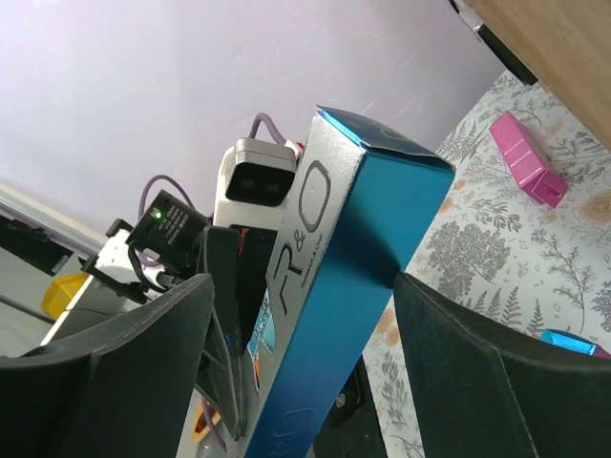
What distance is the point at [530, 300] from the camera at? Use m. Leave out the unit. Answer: 0.368
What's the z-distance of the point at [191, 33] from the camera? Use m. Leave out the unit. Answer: 0.664
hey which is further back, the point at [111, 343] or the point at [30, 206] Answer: point at [30, 206]
